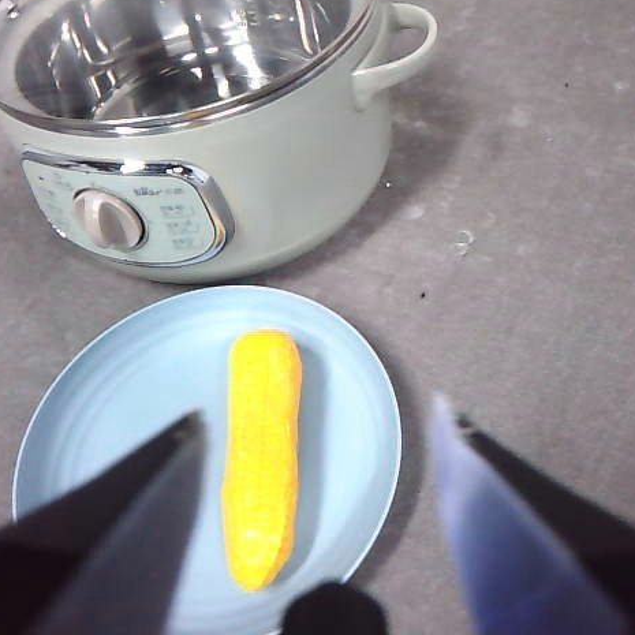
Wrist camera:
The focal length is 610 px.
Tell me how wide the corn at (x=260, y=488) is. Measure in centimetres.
Close to 3.5 cm.
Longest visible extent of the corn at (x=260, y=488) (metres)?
I'd guess 0.130 m.
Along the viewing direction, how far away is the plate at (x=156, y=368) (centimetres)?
Roughly 36.9 cm.
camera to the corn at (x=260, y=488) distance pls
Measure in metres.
It's 0.294 m away.
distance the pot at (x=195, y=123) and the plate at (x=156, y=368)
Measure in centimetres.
Best guess: 14.9 cm.
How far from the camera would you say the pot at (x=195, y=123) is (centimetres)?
About 30.0 cm.
